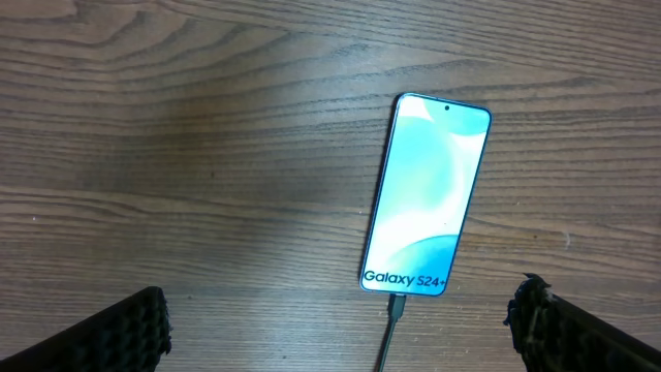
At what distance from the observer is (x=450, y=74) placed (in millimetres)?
248

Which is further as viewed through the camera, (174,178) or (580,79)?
(580,79)

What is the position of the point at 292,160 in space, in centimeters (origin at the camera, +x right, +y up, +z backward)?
(-2.8, 1.9, -24.8)

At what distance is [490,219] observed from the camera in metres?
0.28

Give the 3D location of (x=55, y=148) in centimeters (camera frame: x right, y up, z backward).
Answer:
(-18.7, 2.6, -22.4)

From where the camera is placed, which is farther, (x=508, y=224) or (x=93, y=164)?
(x=508, y=224)

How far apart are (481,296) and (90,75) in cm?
34.8

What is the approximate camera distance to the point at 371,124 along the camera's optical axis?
24.8cm

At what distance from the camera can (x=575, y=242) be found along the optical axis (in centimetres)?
29.9

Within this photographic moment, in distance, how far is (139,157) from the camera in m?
0.23

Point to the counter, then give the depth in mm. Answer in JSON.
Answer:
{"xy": [207, 123], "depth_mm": 233}

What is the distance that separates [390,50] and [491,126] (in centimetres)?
9.5

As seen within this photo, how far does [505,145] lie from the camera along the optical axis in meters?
0.27

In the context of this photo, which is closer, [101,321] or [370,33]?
[101,321]

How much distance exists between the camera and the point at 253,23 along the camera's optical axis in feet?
0.73

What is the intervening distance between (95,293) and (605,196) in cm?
42.8

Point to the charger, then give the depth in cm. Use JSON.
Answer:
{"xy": [392, 320], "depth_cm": 28.8}

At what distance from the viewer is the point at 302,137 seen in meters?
0.24

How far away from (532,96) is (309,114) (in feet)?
0.57
